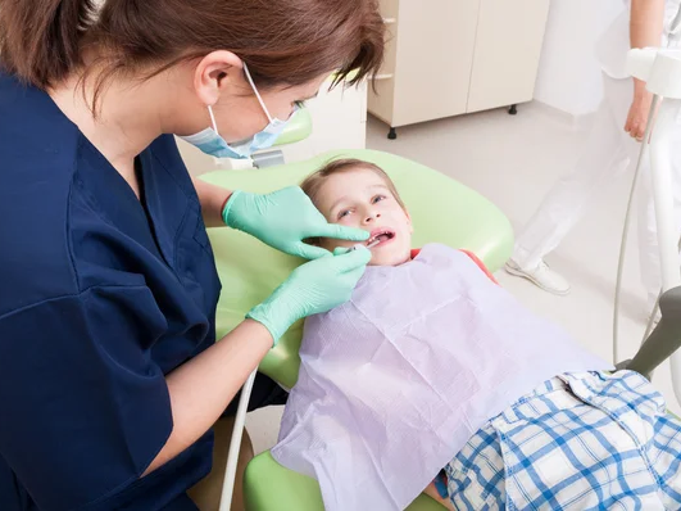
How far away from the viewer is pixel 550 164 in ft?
10.1

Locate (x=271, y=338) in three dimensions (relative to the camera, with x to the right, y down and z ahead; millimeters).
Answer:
(-103, 123, 867)

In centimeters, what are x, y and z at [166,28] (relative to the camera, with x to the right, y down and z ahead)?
(-20, -26, 66)

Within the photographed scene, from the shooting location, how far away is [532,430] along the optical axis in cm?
84

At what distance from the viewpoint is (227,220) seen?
46.3 inches

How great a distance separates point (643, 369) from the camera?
99cm

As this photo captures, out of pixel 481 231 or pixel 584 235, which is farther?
pixel 584 235

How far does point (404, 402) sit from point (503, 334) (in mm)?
209

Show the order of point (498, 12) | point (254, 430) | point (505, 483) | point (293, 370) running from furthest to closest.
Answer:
point (498, 12) → point (254, 430) → point (293, 370) → point (505, 483)

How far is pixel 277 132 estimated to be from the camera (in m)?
0.87

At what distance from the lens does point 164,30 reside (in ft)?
2.18

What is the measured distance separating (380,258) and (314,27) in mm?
599

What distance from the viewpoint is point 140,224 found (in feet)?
2.61

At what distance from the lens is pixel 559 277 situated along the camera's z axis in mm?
2266

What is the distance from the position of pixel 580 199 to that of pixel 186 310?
1744 mm

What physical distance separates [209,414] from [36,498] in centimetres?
21

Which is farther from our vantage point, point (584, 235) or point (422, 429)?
point (584, 235)

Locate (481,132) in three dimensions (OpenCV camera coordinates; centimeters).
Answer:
(84, -73, 344)

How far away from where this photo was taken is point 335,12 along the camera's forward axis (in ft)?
2.29

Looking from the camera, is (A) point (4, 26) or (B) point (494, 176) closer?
(A) point (4, 26)

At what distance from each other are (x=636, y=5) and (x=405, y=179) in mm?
819

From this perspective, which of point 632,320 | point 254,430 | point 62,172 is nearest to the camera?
point 62,172

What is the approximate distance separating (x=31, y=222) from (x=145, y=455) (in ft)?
0.95
